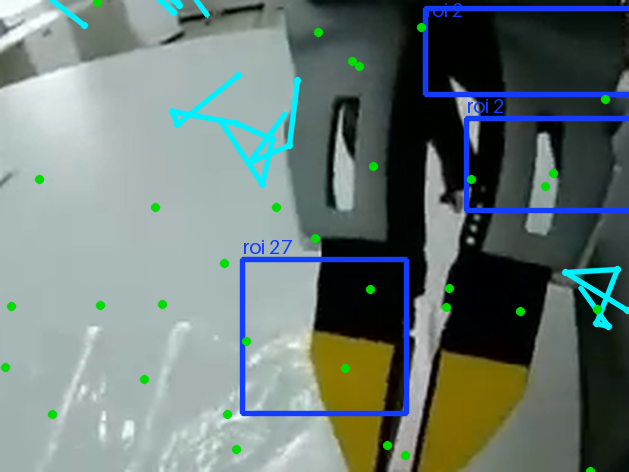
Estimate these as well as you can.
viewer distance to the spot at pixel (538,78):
0.103m.
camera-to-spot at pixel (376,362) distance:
0.117m.
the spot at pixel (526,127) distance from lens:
0.105m.
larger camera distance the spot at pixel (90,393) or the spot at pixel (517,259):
The spot at pixel (90,393).
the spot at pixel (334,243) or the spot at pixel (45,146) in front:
The spot at pixel (334,243).
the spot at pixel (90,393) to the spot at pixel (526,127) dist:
0.243m.
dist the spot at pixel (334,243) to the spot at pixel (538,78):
0.063m.
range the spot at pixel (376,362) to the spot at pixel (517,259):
0.042m.
